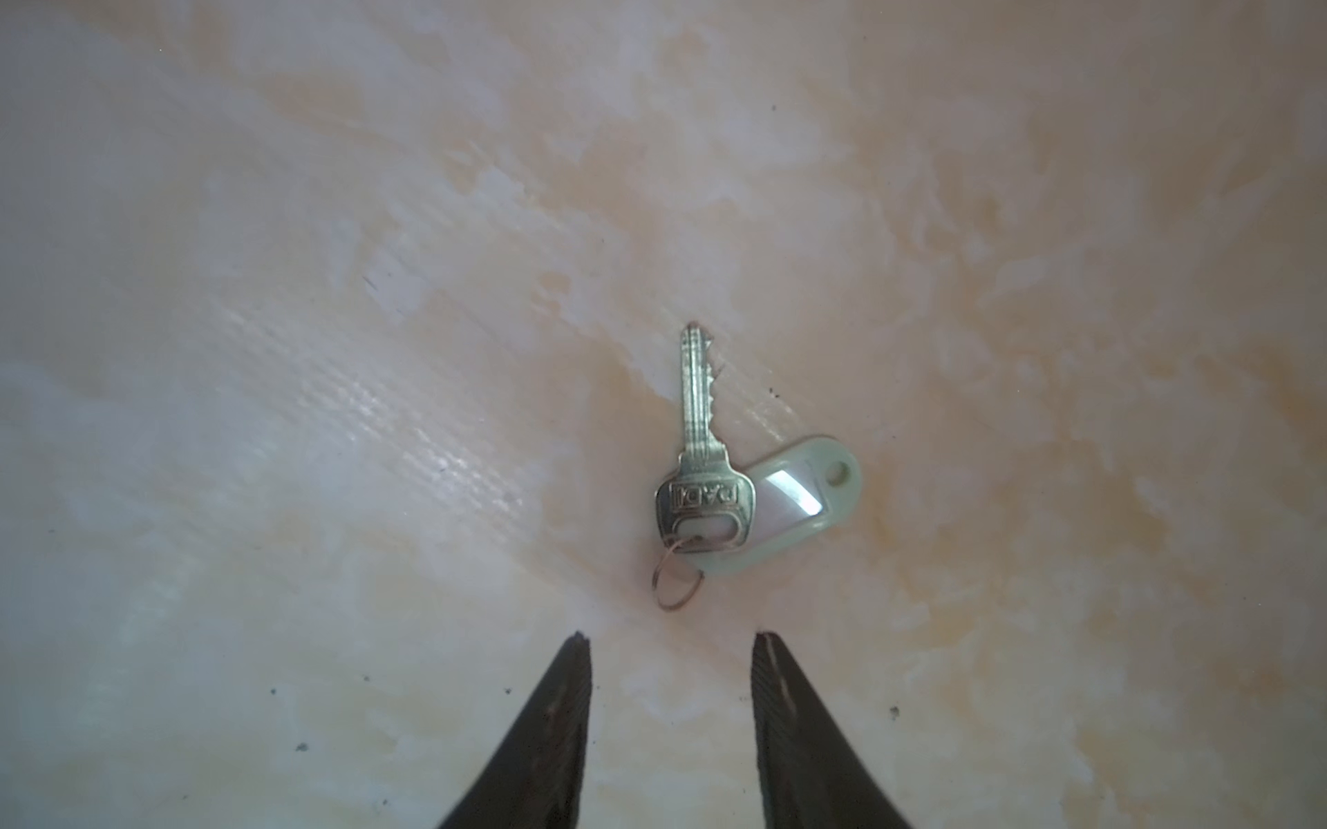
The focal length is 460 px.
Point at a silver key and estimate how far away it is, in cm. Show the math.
Position in the image: (707, 496)
Endpoints: (705, 333), (705, 551)
Size in pixels = 551 - 333 = 218 px
Actual size ≈ 5.2 cm
Depth = focal length × actual size / size in pixels = 460 × 5.2 / 218 = 11.0 cm
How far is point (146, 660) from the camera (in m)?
0.109
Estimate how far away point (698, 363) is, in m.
0.108
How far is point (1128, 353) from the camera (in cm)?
12.2
